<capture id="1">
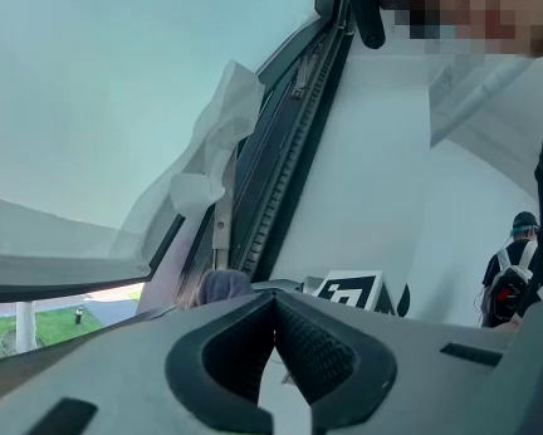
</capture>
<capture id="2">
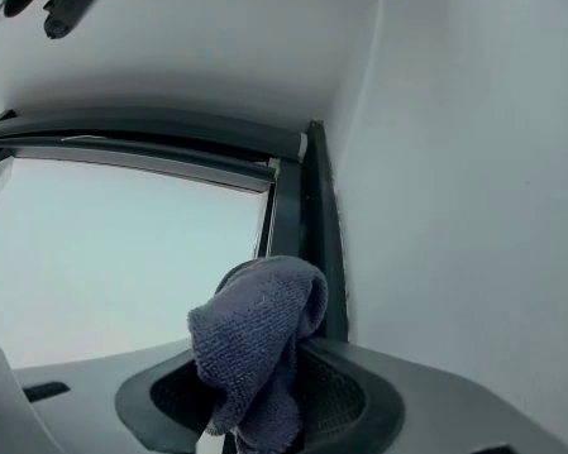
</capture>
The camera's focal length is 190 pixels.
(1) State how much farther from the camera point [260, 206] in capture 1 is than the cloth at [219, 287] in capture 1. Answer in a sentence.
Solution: The camera's distance to point [260, 206] in capture 1 is greater than its distance to the cloth at [219, 287] in capture 1 by 9 cm.
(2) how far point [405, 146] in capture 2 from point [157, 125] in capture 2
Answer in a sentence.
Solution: Going straight from point [405, 146] in capture 2 to point [157, 125] in capture 2 covers 32 cm.
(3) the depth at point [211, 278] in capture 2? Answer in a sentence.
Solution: Point [211, 278] in capture 2 lies at roughly 28 cm from the camera.
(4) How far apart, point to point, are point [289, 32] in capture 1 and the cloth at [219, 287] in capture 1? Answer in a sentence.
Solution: The actual distance between point [289, 32] in capture 1 and the cloth at [219, 287] in capture 1 is close to 56 cm.
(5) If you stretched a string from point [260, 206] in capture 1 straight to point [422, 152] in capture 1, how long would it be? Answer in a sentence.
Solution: Measured in 3D, the distance from point [260, 206] in capture 1 to point [422, 152] in capture 1 is 39 cm.
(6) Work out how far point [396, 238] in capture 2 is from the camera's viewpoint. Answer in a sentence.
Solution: The depth of point [396, 238] in capture 2 is 12 cm.
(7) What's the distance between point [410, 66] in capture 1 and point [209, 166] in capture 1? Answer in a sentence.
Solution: The direct distance between point [410, 66] in capture 1 and point [209, 166] in capture 1 works out to 65 cm.
